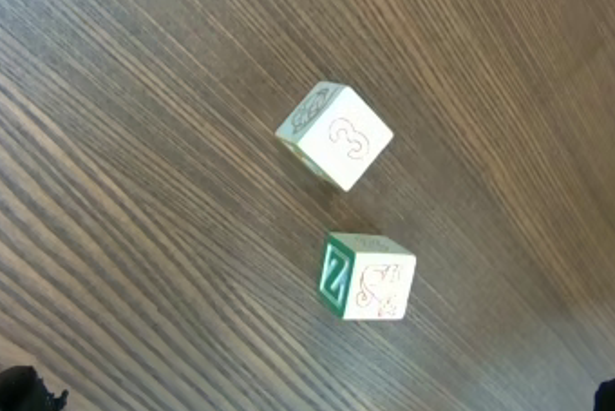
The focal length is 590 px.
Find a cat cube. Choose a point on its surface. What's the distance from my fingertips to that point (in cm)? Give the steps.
Where the fingertips would meet: pixel (326, 397), depth: about 9.5 cm
Cat cube: pixel (333, 131), depth: about 22.3 cm
Ahead = object depth - fingertip depth = 22.3 - 9.5 = 12.8 cm
Right of the fingertips: about 0.1 cm
Down from the fingertips: about -5.6 cm
Total distance = sqrt(ahead^2 + right^2 + down^2) = sqrt(12.8^2 + 0.1^2 + (-5.6)^2) = 14.0 cm
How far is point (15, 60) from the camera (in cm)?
20.1
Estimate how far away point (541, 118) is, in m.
0.303
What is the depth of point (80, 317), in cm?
23.1
